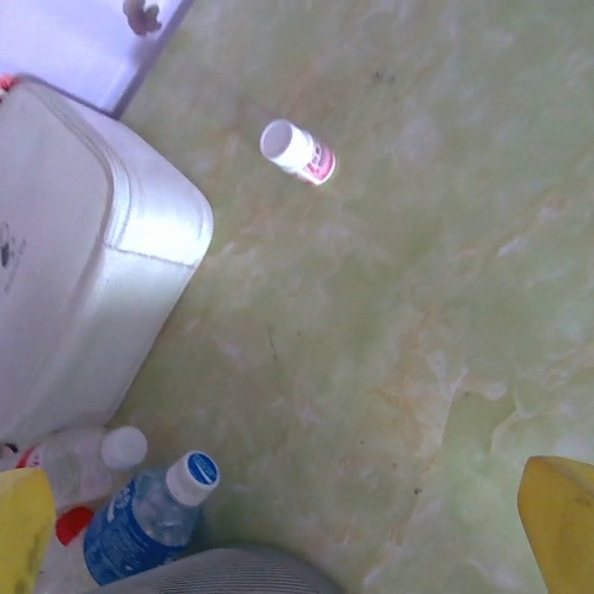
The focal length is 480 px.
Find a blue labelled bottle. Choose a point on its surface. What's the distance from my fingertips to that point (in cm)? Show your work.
Where the fingertips would meet: pixel (284, 486), depth ≈ 9.3 cm
Blue labelled bottle: pixel (141, 531), depth ≈ 32.1 cm
Forward = object depth - fingertip depth = 32.1 - 9.3 = 22.8 cm
Right of the fingertips ≈ -9.2 cm
Down from the fingertips ≈ 12.0 cm
Distance = sqrt(forward^2 + right^2 + down^2) = sqrt(22.8^2 + (-9.2)^2 + 12.0^2) = 27.4 cm
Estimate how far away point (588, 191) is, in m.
0.238
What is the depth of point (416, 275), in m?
0.286
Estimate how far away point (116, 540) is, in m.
0.326
